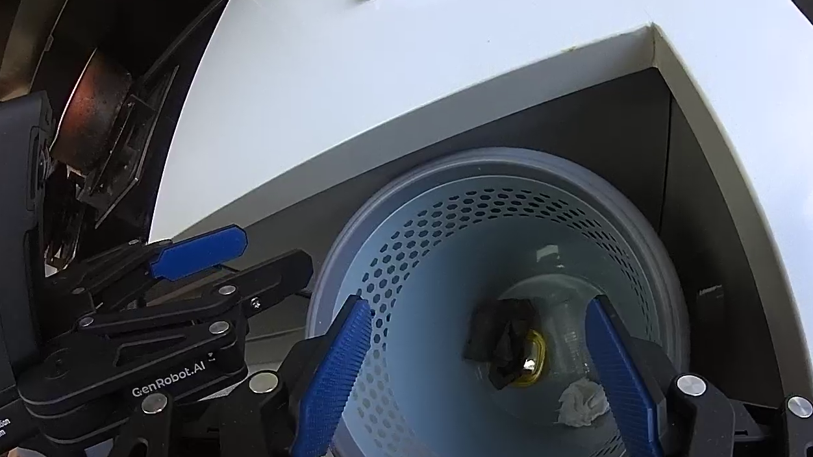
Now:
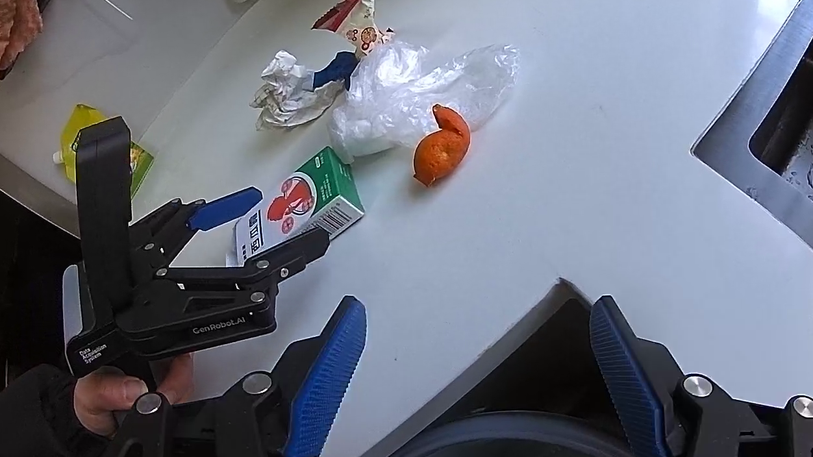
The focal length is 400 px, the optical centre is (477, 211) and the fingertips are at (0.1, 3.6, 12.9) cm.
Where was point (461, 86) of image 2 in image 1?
out of view
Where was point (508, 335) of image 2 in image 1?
[595, 49]
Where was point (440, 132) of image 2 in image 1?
out of view
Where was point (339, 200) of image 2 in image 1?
out of view
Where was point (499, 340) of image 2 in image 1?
[585, 47]
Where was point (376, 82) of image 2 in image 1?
out of view
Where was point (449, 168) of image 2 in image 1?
out of view
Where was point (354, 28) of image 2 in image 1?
out of view
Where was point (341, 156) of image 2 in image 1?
out of view
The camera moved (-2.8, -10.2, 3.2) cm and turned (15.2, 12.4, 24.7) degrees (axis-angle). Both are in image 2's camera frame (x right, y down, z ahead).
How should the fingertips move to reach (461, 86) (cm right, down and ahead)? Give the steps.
In image 1: out of view, so can't triangulate
Depth ~ 25.4 cm
Right of the camera ~ -1.1 cm
Down from the camera ~ -8.3 cm
Offset = (right, down, depth) - fingertips = (-1.1, -8.3, 25.4) - (0.1, 3.6, 12.9) = (-1.2, -11.9, 12.5) cm
Is that point where the fingertips would close? no
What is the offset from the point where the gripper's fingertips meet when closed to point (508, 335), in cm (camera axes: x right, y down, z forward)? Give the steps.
In image 1: (595, 49)
Lens distortion: too large to triangulate
Depth ~ 18.8 cm
Right of the camera ~ 1.5 cm
Down from the camera ~ 6.1 cm
Offset = (right, down, depth) - fingertips = (1.5, 6.1, 18.8) - (0.1, 3.6, 12.9) = (1.4, 2.5, 5.9) cm
Is that point where the fingertips would close? no
